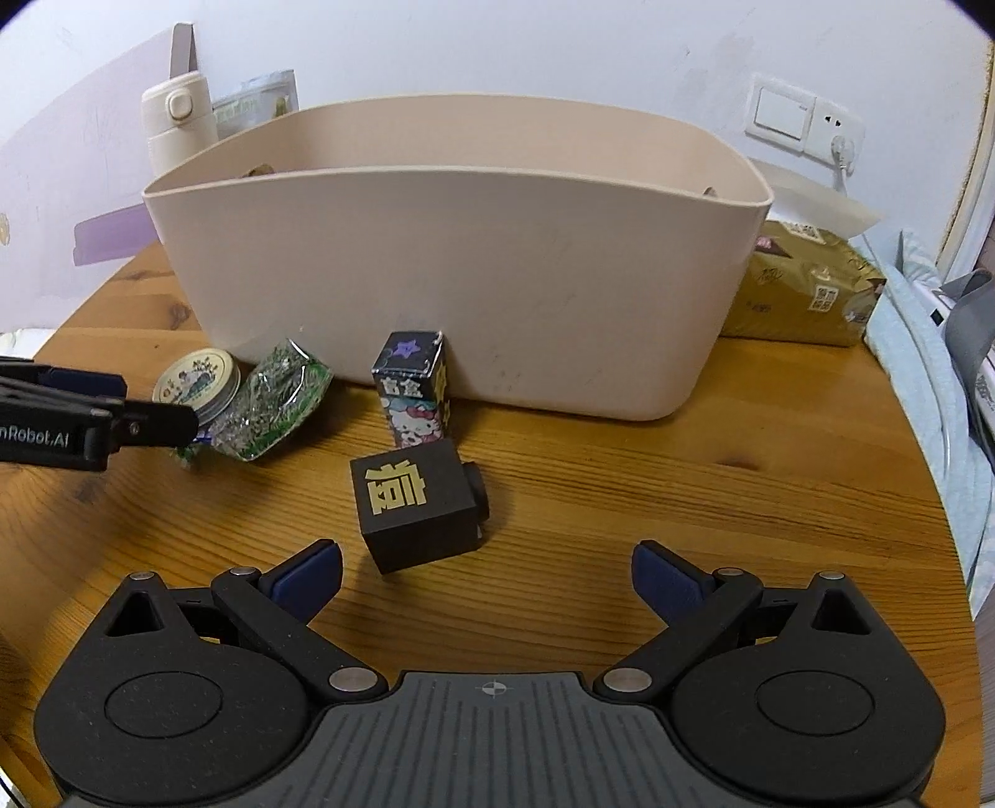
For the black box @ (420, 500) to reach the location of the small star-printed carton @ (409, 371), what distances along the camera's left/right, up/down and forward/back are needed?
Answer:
0.6 cm left / 4.5 cm up / 1.4 cm forward
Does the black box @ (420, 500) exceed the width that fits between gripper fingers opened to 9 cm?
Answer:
no
